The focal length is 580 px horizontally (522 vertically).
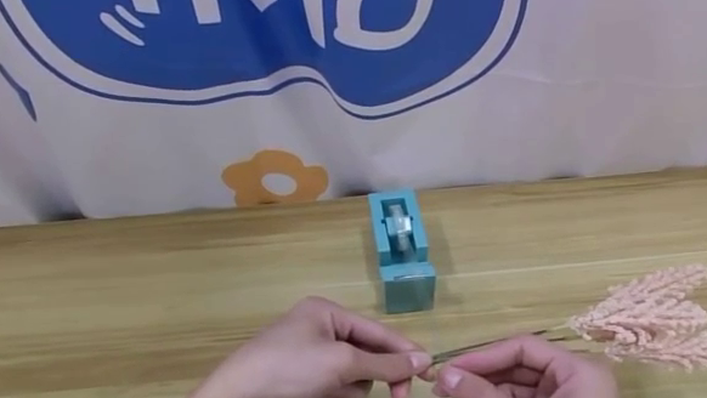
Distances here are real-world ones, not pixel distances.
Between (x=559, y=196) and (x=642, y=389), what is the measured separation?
0.811ft

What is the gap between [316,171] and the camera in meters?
0.592

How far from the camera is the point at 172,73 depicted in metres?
0.490

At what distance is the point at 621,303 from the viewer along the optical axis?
360 mm

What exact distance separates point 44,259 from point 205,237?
0.507 ft

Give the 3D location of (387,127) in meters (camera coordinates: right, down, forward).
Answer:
(0.032, -0.074, 0.558)

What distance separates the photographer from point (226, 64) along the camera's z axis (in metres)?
0.488

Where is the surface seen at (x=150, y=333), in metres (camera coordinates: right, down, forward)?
(-0.174, 0.129, 0.500)

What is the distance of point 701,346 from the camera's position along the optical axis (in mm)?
356

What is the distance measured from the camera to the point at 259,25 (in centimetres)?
47.8

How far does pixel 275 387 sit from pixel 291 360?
0.019 metres

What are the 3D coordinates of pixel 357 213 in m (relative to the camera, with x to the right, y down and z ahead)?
(0.004, 0.017, 0.603)

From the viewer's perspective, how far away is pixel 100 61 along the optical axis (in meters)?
0.478

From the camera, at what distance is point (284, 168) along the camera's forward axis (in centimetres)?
58.3

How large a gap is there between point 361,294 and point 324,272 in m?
0.046

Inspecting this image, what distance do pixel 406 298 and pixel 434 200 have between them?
0.169 meters

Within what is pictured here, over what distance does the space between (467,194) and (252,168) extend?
222 mm

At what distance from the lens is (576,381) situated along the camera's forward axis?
1.011 ft
